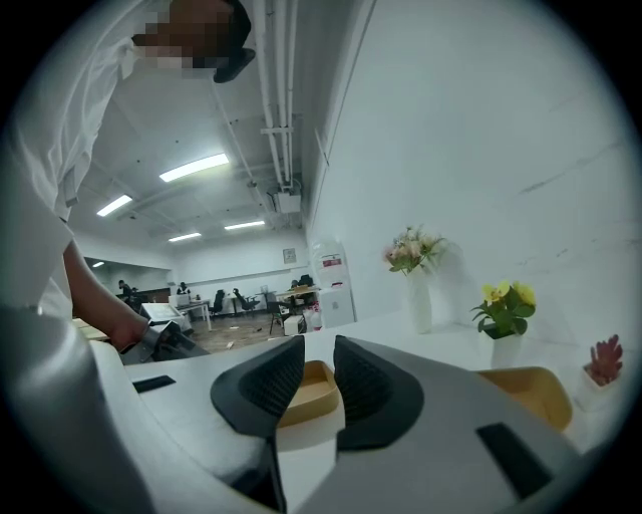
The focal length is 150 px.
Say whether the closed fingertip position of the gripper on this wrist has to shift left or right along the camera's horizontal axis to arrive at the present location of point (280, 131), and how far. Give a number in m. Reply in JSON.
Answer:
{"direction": "left", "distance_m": 0.474}

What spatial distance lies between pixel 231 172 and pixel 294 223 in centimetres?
280.5

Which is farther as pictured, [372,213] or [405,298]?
[372,213]

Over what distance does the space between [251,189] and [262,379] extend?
170.35 inches

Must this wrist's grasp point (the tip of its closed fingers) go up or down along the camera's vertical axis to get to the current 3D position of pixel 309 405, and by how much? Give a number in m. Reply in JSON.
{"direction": "down", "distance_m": 0.153}

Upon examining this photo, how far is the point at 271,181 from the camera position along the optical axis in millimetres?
3136

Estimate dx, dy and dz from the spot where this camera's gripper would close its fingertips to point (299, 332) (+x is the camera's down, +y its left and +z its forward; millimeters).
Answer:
(1202, 381, 2499)

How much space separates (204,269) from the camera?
15.977 feet

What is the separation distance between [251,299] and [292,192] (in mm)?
3879

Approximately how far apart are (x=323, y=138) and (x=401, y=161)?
56.06 inches

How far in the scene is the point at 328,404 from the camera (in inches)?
7.27

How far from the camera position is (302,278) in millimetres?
5309

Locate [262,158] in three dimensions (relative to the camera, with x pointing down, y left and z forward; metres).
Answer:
(-2.205, 1.223, 2.694)

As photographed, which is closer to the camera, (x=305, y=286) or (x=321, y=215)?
(x=321, y=215)

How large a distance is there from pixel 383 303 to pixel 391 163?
2.360ft

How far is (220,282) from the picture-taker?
4.974 metres

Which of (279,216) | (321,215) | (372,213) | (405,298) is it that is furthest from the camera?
(279,216)

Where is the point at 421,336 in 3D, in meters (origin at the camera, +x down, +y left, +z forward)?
(0.209, -0.288, 0.364)

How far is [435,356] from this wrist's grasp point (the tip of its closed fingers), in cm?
33.7

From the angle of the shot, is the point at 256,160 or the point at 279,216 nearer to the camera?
the point at 256,160

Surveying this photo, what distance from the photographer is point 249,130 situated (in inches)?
78.53

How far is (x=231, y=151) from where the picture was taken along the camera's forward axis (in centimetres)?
231.1

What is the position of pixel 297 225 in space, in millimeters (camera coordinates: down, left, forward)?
(-1392, 856, 5415)

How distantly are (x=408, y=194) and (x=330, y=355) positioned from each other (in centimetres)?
61.6

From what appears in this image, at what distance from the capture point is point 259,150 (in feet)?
8.148

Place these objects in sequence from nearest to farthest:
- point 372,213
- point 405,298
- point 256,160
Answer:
point 405,298 < point 372,213 < point 256,160

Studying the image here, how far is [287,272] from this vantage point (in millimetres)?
5330
